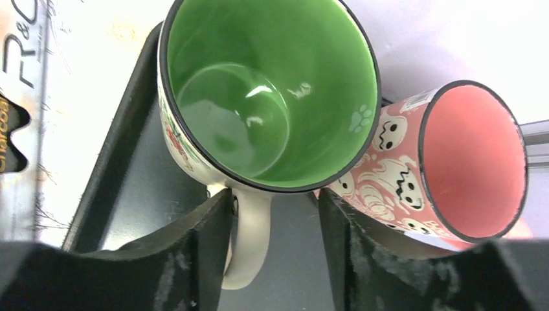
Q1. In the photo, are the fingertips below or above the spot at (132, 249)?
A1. Above.

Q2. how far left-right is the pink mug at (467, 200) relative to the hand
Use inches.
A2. Right: 5 inches.

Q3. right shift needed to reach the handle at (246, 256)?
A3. No.

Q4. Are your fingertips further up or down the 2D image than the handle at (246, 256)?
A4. Up.

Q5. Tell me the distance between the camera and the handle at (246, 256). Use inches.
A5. Around 5 inches.

